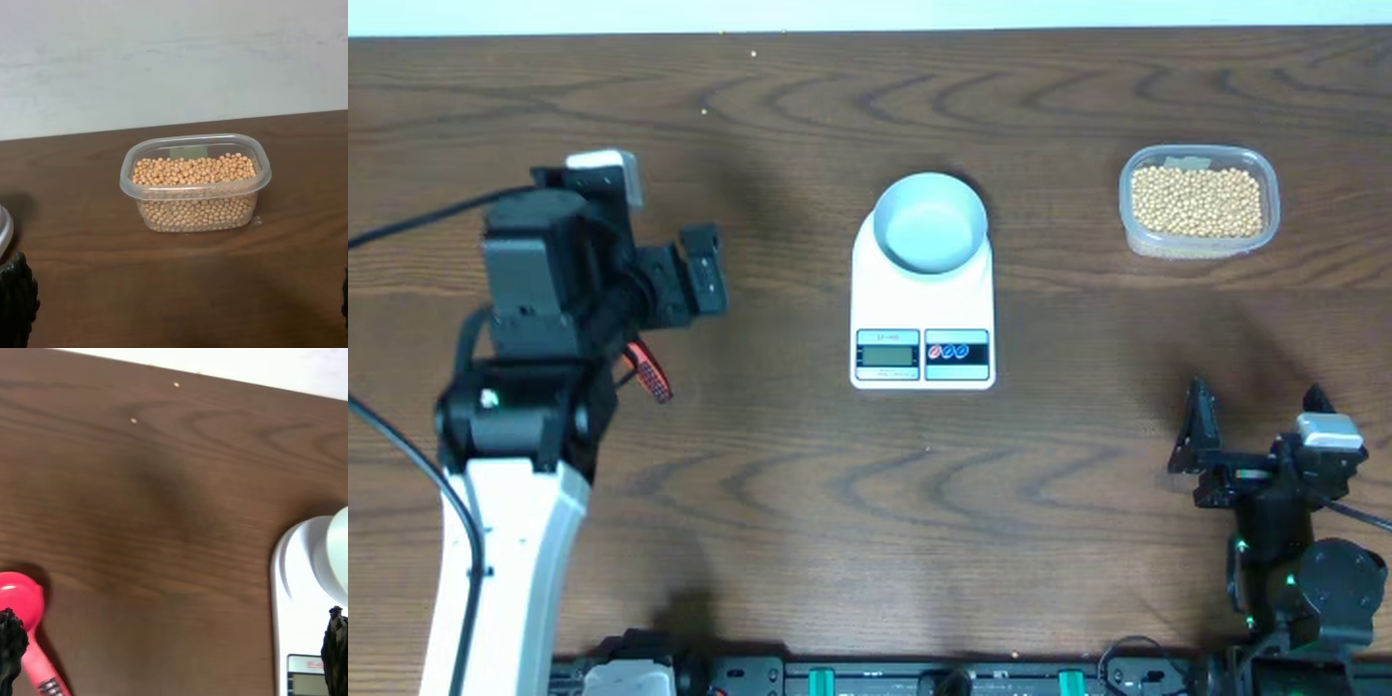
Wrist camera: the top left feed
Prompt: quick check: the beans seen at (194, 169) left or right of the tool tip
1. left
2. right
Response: 2.

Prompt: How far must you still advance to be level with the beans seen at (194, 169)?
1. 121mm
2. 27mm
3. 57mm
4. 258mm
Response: 4.

